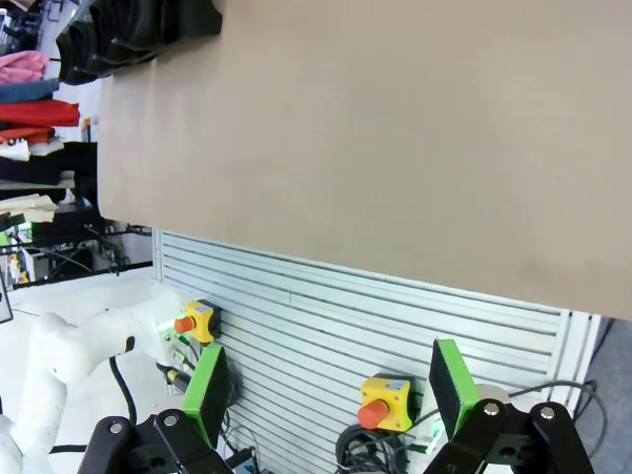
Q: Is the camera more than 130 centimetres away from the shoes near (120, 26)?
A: no
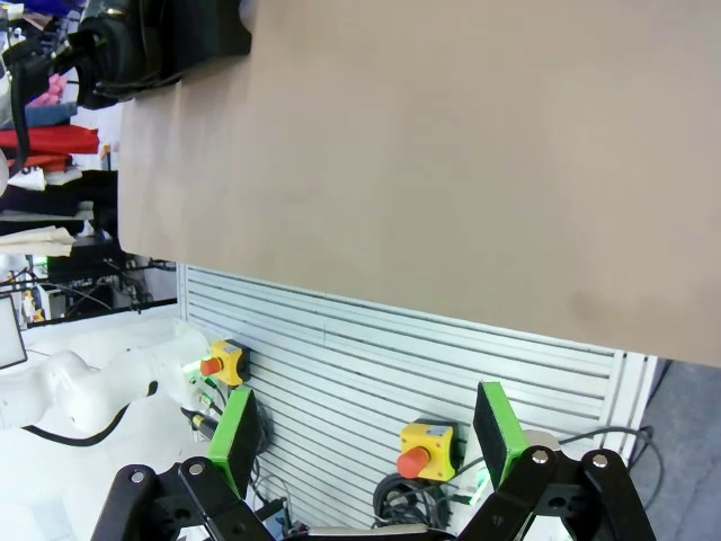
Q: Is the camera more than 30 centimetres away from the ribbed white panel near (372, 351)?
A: yes
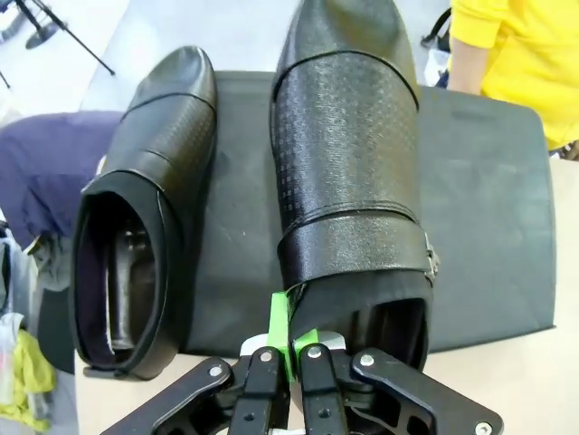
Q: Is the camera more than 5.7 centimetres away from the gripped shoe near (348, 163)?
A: yes
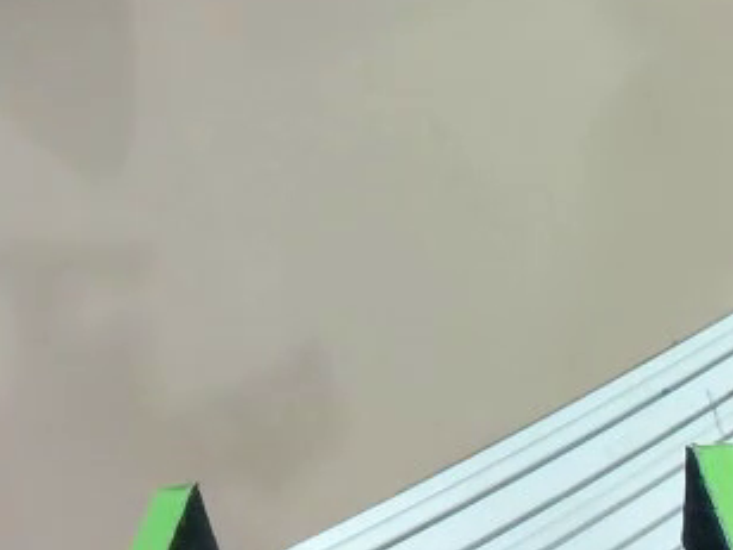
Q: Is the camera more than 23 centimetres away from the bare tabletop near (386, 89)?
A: yes
